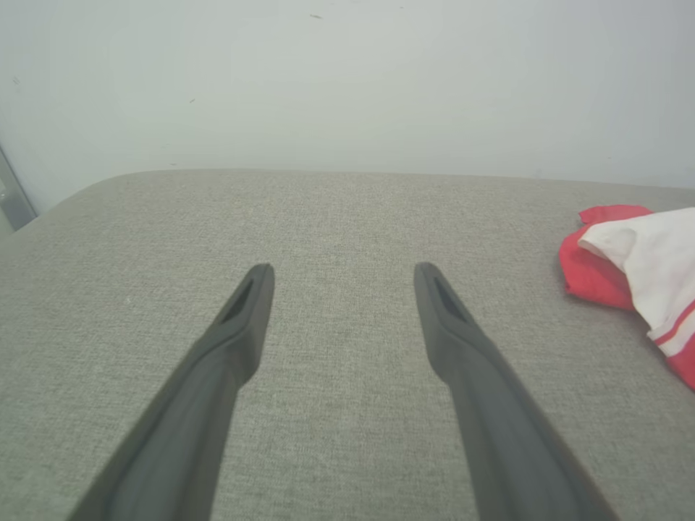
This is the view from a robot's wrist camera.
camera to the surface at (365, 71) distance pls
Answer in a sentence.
Measured from the camera, the surface at (365, 71) is 52.2 cm away.
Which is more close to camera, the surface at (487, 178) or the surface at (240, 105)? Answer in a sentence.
The surface at (487, 178) and the surface at (240, 105) differ in depth, and the closer of them is the surface at (487, 178).
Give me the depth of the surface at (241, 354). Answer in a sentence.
The z-distance from the camera to the surface at (241, 354) is 8.1 cm.
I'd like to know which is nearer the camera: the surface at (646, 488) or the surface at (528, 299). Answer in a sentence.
Comparing the surface at (646, 488) with the surface at (528, 299), the nearer to the camera is the surface at (646, 488).
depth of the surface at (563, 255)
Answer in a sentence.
Along the camera's viewing axis, the surface at (563, 255) is 25.9 cm out.
